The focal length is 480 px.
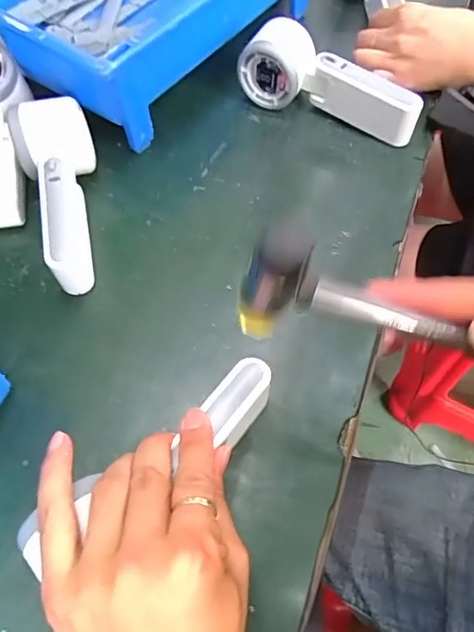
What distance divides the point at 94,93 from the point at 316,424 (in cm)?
32.5

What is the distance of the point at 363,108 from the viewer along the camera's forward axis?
438 mm

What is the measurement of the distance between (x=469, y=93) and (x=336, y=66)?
0.381 feet

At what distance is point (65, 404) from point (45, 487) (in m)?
0.108

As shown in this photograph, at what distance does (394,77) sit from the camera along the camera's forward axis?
0.472 metres

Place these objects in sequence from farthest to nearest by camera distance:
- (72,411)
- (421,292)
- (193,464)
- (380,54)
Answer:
1. (380,54)
2. (72,411)
3. (193,464)
4. (421,292)

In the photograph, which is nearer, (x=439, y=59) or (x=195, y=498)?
(x=195, y=498)

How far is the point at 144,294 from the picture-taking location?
0.382m

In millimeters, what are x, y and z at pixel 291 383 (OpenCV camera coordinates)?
(38, 47, 325)

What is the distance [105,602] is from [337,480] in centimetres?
15.8

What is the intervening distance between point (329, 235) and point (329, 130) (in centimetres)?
13.3

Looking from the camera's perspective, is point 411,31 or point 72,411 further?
point 411,31

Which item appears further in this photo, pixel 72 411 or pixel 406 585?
pixel 406 585

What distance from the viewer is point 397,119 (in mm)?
423

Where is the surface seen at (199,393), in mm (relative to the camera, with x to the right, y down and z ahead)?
(-25, 54, 328)

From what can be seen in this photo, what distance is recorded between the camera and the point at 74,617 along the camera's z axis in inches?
7.58

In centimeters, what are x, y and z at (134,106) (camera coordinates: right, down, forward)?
(-8.4, -17.3, 42.9)

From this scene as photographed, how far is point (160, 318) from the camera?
0.370 m

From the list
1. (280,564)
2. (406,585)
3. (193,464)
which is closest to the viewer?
(193,464)

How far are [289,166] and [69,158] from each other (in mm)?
186

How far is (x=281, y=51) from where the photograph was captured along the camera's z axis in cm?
44.0

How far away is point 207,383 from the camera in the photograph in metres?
0.332

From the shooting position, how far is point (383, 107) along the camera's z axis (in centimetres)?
42.5
